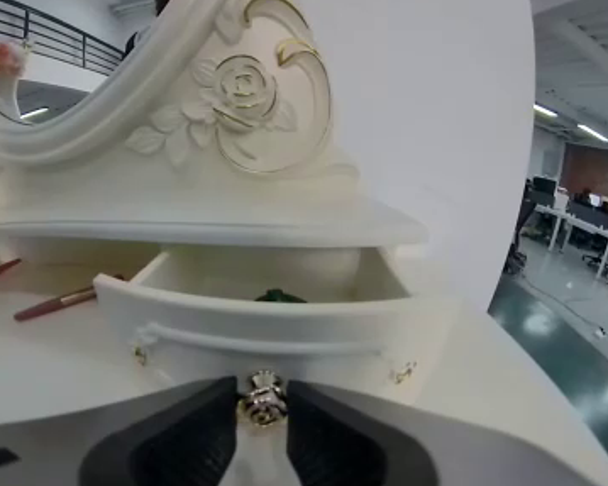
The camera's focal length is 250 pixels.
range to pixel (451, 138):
276 mm
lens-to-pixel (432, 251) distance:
323 mm
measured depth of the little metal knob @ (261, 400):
95 mm
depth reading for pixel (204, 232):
136 mm
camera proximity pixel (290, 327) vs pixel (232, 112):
pixel (290, 327)
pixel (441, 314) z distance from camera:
111 mm
